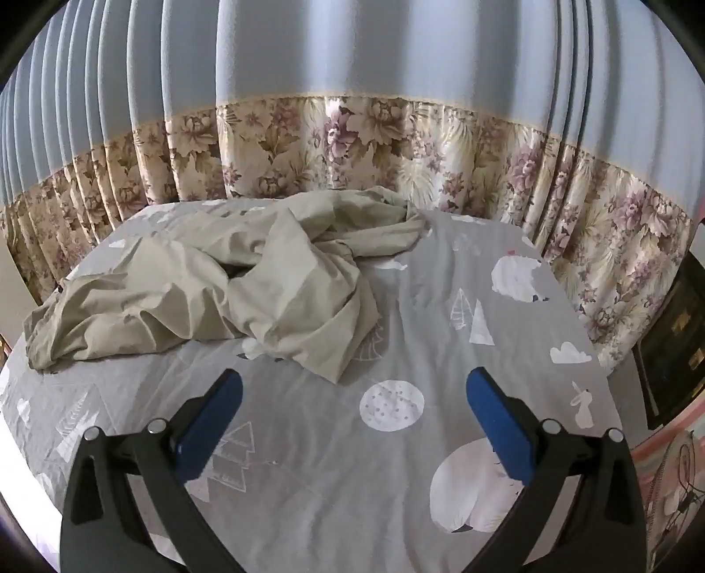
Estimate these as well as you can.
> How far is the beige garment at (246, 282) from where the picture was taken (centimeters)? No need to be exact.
29 cm
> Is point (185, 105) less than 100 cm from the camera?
yes
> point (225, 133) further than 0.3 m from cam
yes
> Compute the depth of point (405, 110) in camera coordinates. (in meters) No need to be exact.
0.52 m
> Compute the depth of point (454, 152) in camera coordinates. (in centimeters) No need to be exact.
50 cm
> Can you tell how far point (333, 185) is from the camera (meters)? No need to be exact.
0.62 m
